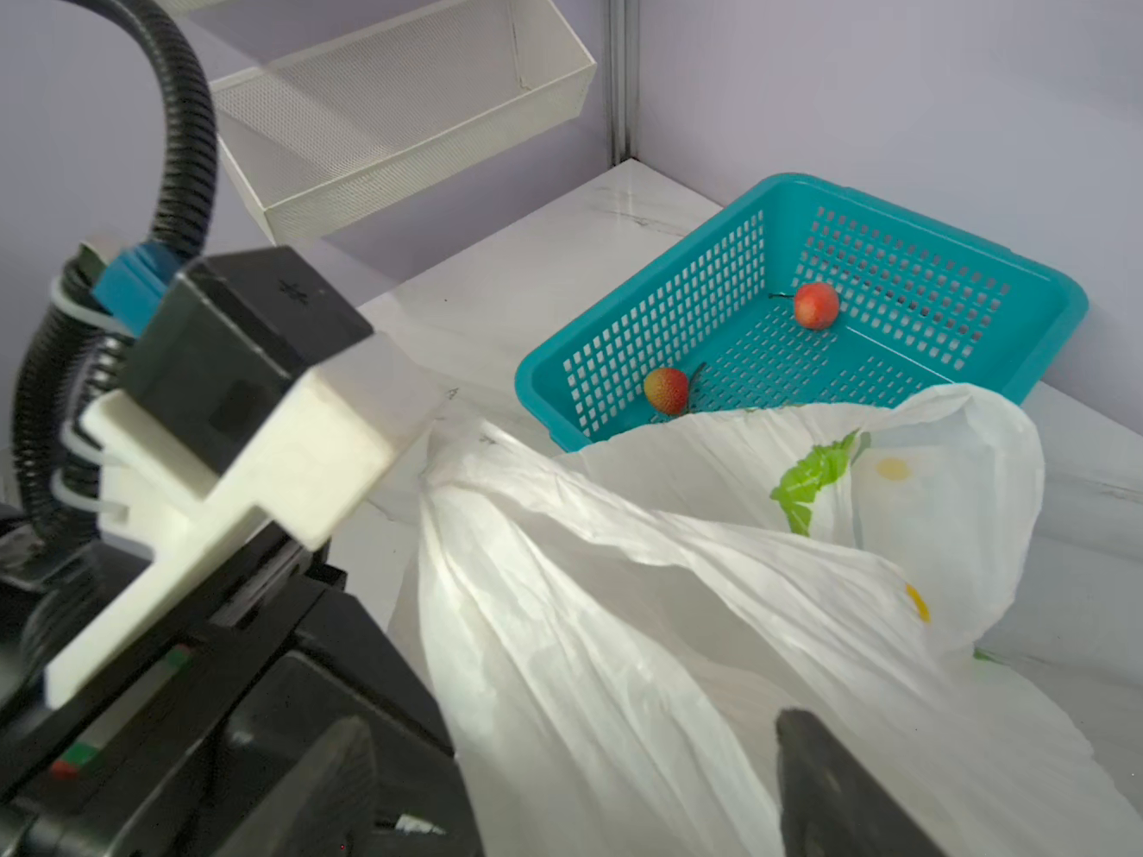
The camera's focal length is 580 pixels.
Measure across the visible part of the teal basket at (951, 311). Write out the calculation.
Real span: about 35.9 cm
Edges: (569, 324), (1055, 271)
Span in the image = sqrt((1055 - 569)^2 + (324 - 271)^2) = 489 px
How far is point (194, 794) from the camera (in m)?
0.12
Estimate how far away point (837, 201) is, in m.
0.51
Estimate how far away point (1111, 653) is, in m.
0.37
